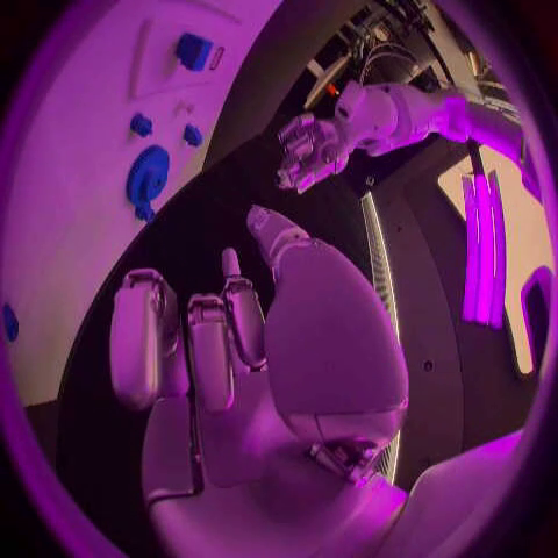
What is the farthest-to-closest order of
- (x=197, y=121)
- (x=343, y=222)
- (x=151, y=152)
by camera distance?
(x=343, y=222) > (x=197, y=121) > (x=151, y=152)

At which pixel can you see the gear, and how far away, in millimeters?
(149, 177), 119 millimeters

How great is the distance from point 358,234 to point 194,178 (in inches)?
77.11

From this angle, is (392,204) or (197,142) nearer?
(197,142)

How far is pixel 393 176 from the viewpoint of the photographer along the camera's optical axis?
6.714ft

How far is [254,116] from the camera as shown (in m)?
0.335

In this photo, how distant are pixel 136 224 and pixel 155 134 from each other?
105 mm

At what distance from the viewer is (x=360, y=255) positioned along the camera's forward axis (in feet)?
5.280

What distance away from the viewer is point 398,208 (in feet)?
5.929

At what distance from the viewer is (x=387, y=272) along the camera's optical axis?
1.560 m

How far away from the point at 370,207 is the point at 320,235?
71.89 inches

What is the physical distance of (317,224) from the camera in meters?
1.187

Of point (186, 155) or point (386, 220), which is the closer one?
point (186, 155)

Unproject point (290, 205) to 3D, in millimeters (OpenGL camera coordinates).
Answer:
(104, 407, -1030)

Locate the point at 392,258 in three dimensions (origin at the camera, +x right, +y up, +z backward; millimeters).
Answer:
(1471, 205, -1633)

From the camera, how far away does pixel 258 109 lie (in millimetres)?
322

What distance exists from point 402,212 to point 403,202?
0.498 feet

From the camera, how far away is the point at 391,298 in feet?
4.621
